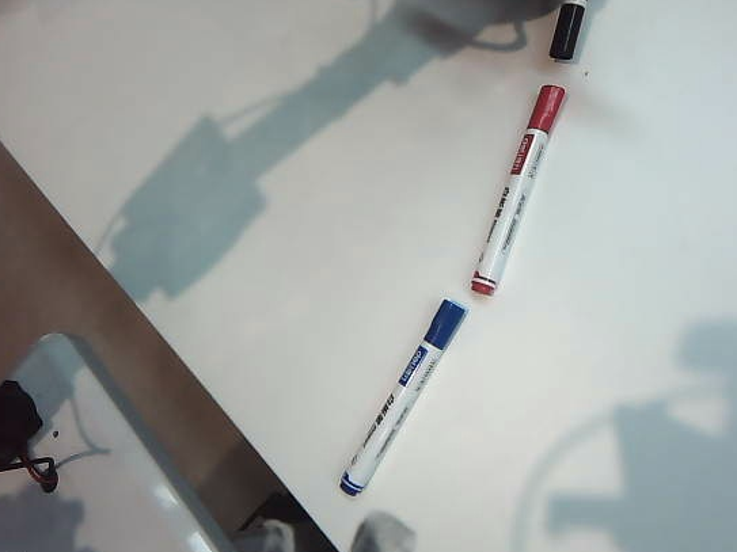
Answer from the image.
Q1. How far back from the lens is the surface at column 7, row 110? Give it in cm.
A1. 61.5 centimetres.

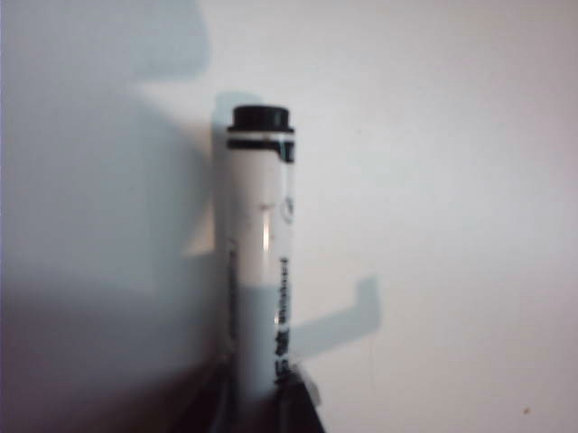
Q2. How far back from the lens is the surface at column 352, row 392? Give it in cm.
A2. 13.3 centimetres.

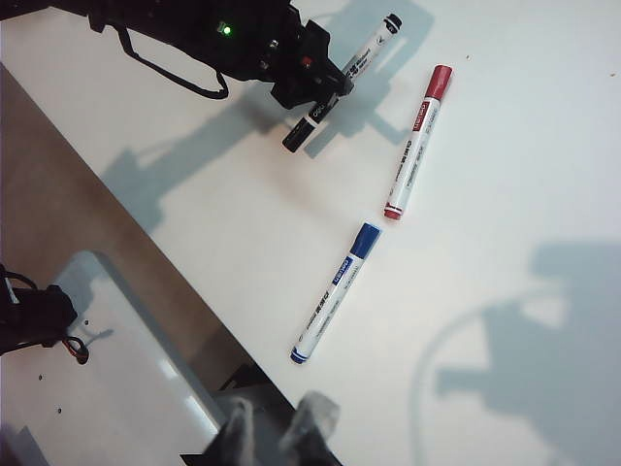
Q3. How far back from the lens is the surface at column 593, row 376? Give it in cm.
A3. 33.6 centimetres.

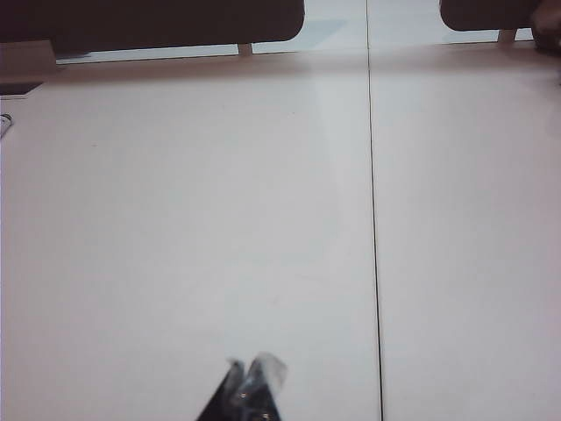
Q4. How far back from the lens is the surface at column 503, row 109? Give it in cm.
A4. 43.3 centimetres.

